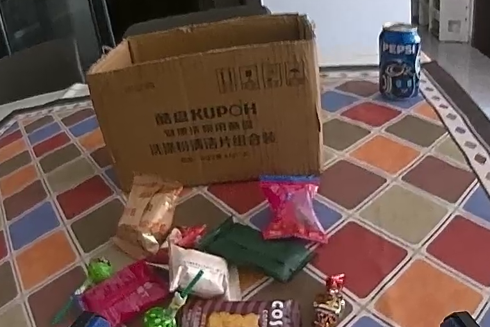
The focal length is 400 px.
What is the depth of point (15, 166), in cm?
55.2
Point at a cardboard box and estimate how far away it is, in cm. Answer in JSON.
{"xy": [207, 102], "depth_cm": 37.0}
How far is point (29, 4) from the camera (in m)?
1.532
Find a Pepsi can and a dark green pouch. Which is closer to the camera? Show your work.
Pepsi can: pixel (399, 39), depth ≈ 51.0 cm
Dark green pouch: pixel (236, 242), depth ≈ 33.1 cm
Compare the depths: 33.1 < 51.0
Answer: dark green pouch
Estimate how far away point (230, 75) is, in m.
0.353
